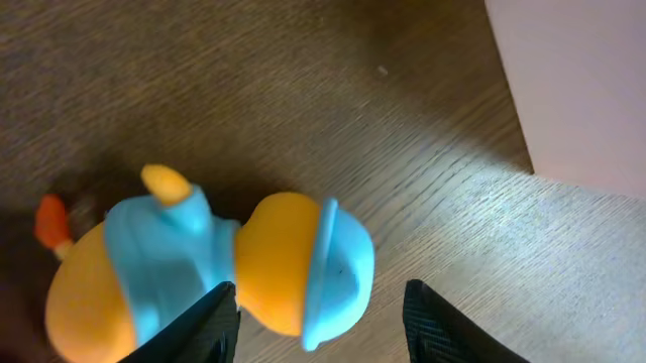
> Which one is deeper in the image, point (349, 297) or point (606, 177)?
point (606, 177)
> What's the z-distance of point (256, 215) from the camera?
about 122 millimeters
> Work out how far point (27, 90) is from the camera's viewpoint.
about 114 millimeters
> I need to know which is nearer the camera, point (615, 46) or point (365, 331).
point (615, 46)
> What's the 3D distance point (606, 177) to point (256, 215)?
about 145 millimeters
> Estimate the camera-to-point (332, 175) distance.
about 150 millimeters
